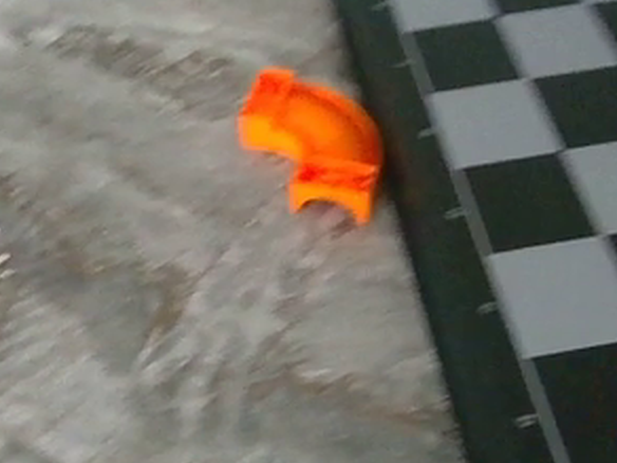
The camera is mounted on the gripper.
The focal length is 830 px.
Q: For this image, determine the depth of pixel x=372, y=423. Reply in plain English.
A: Looks like 29 cm.
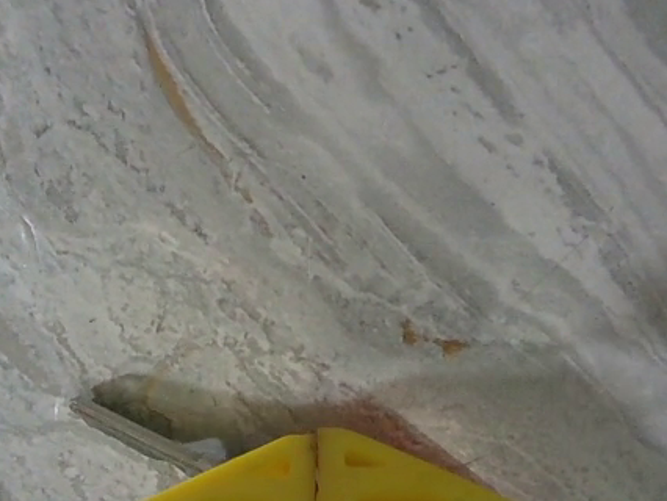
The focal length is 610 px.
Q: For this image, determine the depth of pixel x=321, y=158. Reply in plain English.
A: Looks like 10 cm.
